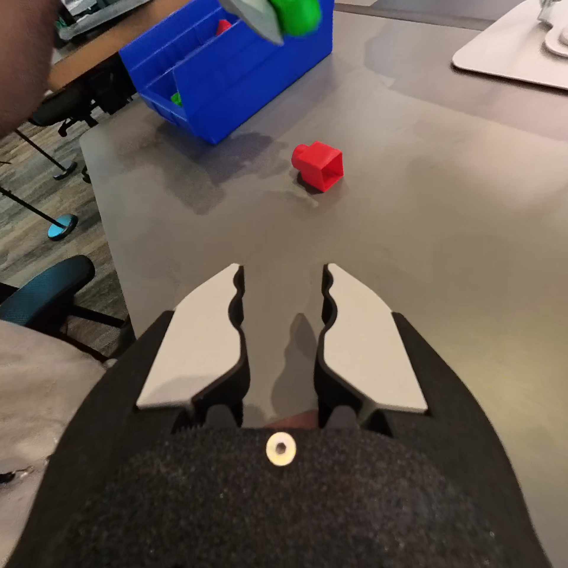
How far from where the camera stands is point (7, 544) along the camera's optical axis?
7.31 inches

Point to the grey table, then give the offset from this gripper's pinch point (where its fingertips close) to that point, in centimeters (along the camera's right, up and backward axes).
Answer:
(430, 245), offset (12.8, 2.3, -6.3)

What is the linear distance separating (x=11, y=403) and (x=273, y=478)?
0.348 m

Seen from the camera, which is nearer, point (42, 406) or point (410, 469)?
point (410, 469)

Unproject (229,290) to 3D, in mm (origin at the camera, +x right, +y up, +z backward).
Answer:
(-24, -3, -102)

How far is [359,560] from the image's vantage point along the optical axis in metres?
0.037

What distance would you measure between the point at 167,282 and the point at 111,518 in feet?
0.839

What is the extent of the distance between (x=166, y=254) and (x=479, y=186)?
0.335 metres

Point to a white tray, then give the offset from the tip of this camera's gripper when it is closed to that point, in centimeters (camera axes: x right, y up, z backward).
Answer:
[507,58], offset (26.1, 25.3, -13.4)

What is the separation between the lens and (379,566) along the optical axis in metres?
0.036

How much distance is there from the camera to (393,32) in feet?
1.243

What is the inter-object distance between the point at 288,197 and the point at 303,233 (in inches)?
2.34

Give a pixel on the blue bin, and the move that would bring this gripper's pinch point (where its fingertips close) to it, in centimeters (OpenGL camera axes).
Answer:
(227,77), offset (-7.5, 26.9, -17.8)

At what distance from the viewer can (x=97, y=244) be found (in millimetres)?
1600

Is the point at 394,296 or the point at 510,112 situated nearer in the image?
the point at 394,296

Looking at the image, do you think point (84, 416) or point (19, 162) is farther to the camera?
point (19, 162)

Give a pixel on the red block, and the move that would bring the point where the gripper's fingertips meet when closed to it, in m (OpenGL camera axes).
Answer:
(318, 166), offset (0.035, 0.111, -0.099)

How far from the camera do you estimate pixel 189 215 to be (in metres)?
0.313

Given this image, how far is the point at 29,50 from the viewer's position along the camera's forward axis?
9.73 inches

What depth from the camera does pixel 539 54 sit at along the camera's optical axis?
0.877 ft

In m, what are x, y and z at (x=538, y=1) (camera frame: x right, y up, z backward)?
(0.329, 0.365, -0.308)
